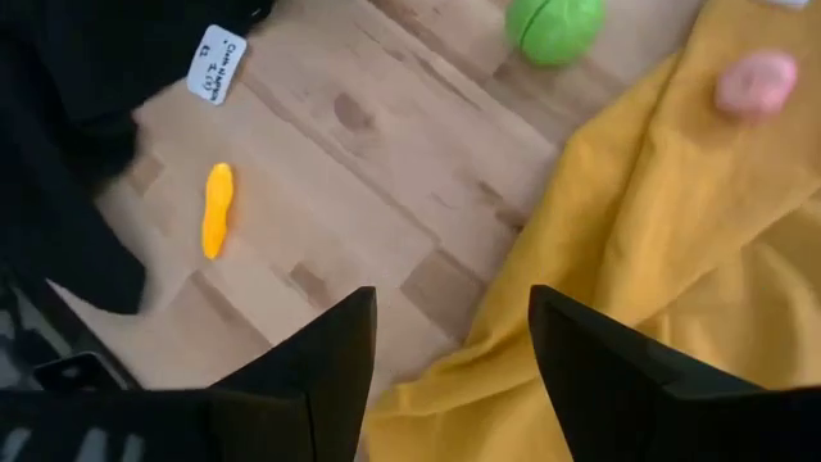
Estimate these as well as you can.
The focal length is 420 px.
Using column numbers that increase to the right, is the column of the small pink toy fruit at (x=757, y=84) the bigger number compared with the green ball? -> yes
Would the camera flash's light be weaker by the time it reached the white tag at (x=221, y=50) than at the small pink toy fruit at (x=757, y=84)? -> yes
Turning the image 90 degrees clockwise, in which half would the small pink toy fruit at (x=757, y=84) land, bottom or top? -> bottom
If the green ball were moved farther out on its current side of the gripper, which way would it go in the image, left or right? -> right
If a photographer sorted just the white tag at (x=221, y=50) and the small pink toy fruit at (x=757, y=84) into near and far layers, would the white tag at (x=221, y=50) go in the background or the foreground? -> the background
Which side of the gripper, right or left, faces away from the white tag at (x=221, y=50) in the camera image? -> right
